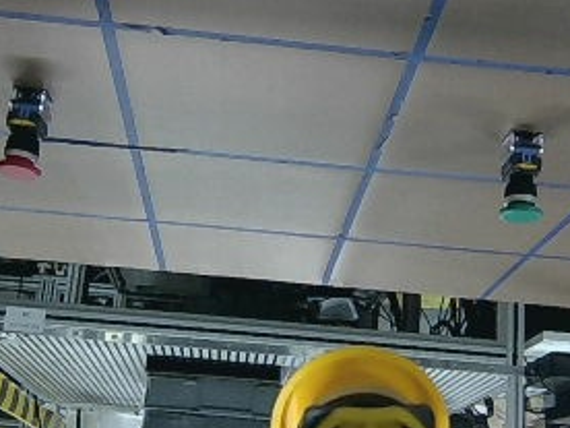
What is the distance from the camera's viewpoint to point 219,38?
75.5 cm

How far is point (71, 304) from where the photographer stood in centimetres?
203.9

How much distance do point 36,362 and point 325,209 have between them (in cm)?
147.1

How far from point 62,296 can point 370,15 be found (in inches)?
61.13

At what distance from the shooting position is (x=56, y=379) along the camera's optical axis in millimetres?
2612

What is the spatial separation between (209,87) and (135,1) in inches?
5.48

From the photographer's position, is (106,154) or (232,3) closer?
(232,3)

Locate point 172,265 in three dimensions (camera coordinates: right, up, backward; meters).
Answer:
(-0.164, -0.076, -1.394)

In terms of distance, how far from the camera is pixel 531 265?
1.24 m

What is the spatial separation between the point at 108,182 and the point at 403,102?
1.324ft

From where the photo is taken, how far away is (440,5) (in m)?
0.68

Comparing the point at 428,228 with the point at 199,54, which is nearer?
the point at 199,54

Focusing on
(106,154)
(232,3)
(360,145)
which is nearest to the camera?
(232,3)

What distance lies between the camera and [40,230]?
4.234 ft

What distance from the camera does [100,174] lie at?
3.509 feet

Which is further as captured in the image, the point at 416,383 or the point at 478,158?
the point at 478,158

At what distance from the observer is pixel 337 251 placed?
4.131 feet

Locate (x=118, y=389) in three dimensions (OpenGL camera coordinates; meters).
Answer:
(-0.470, -0.497, -2.688)

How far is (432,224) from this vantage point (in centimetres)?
112.3

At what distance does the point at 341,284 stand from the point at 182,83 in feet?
2.11

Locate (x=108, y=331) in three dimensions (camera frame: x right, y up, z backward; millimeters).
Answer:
(-371, -248, -2009)

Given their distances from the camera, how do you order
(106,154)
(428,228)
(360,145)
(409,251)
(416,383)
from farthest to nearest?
1. (409,251)
2. (428,228)
3. (106,154)
4. (360,145)
5. (416,383)

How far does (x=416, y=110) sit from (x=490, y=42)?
0.440 ft
